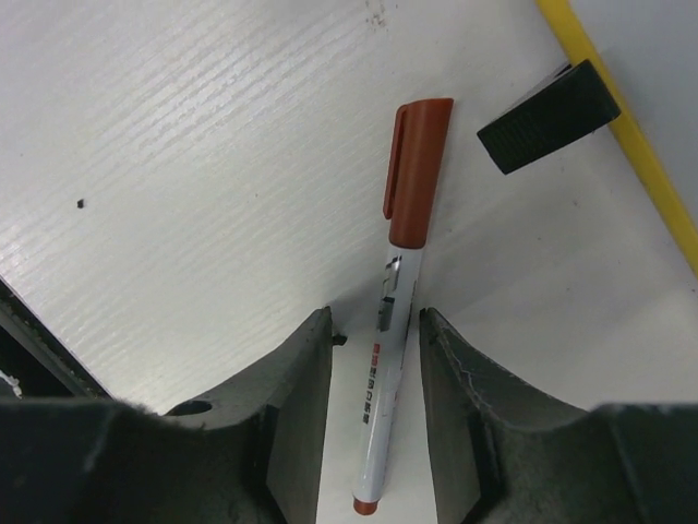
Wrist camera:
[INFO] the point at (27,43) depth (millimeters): 135
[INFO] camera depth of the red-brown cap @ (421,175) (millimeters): 129
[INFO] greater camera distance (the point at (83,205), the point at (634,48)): point at (83,205)
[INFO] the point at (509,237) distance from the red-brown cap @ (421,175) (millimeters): 35
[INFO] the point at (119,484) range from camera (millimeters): 37
